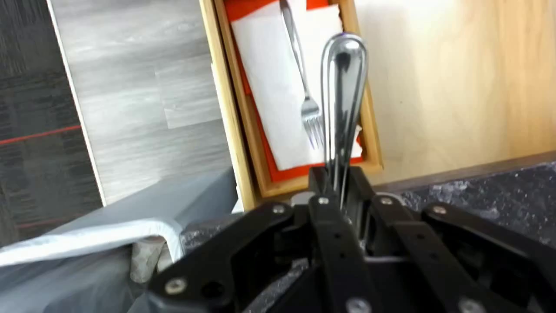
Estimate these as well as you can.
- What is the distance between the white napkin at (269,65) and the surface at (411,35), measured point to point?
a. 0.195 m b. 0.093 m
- a
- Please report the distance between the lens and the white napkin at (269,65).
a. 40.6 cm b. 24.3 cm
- a
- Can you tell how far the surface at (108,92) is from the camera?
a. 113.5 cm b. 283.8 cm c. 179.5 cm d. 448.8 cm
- a
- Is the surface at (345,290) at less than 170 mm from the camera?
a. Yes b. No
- a
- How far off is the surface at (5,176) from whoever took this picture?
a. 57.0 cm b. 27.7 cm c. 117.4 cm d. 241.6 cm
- c
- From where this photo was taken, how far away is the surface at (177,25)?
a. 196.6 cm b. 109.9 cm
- b
